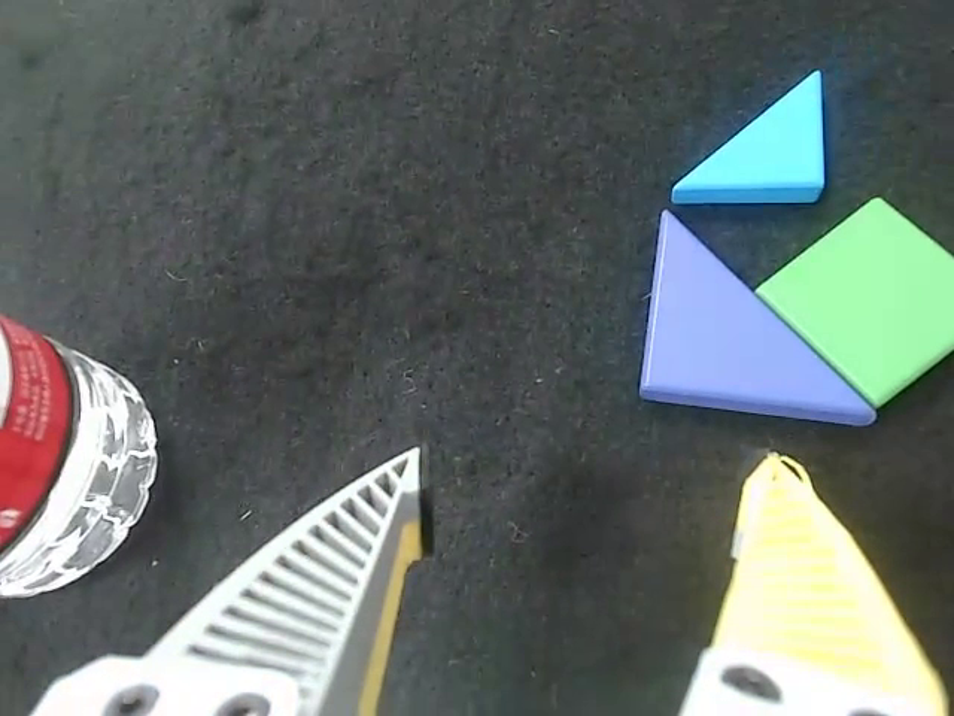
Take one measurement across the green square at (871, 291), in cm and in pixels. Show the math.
Actual size ≈ 3.4 cm
Edges: (818, 240), (941, 358)
Size in pixels = sqrt((941 - 818)^2 + (358 - 240)^2) = 170 px
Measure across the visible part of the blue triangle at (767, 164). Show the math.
Actual size ≈ 2.3 cm
Edges: (741, 131), (800, 204)
Size in pixels = sqrt((800 - 741)^2 + (204 - 131)^2) = 94 px
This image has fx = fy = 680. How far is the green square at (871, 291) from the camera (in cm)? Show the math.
Depth = focal length * actual size / size in pixels = 680 * 3.4 / 170 = 13.6 cm
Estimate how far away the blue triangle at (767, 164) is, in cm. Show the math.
Depth = focal length * actual size / size in pixels = 680 * 2.3 / 94 = 16.6 cm
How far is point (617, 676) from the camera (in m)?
0.139
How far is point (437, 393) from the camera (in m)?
0.168
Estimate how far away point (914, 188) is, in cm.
16.0
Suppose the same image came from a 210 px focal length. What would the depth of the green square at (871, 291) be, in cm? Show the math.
Depth = focal length * actual size / size in pixels = 210 * 3.4 / 170 = 4.2 cm
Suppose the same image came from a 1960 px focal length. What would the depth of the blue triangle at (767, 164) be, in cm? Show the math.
Depth = focal length * actual size / size in pixels = 1960 * 2.3 / 94 = 48.0 cm
